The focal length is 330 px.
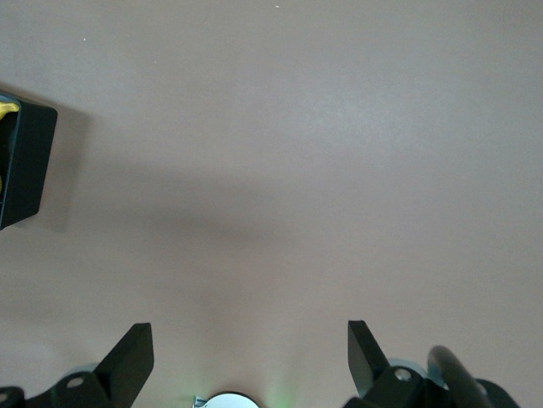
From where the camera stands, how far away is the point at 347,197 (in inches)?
24.91

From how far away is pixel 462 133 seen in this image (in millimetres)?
597

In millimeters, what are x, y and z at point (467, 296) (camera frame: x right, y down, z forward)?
(389, 184, 652)

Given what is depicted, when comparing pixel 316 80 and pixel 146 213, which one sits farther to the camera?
pixel 146 213

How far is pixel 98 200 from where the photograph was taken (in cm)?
66.7

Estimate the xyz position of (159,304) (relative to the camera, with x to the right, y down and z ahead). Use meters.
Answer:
(-0.236, 0.213, 0.701)

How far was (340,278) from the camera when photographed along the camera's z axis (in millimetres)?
663

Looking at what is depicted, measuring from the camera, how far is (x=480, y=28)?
1.850 ft

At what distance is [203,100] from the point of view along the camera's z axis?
0.617m

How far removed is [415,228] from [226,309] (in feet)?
1.359

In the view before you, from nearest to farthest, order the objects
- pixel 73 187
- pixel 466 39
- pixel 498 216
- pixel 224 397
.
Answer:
pixel 466 39
pixel 498 216
pixel 73 187
pixel 224 397

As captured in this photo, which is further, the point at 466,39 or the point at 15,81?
the point at 15,81

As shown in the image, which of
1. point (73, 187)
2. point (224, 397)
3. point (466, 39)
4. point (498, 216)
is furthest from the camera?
point (224, 397)

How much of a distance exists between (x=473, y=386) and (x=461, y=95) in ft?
2.021

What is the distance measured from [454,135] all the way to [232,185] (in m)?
0.419

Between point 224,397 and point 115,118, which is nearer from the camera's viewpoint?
point 115,118

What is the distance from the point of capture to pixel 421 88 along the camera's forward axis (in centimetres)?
58.8

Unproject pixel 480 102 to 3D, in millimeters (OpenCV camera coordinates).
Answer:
(372, -180, 585)

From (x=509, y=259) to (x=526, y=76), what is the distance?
0.335 metres

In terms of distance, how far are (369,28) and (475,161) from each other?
30.6 cm

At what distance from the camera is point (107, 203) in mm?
667

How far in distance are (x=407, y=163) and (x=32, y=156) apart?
0.684 metres

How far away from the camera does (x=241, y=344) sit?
705mm
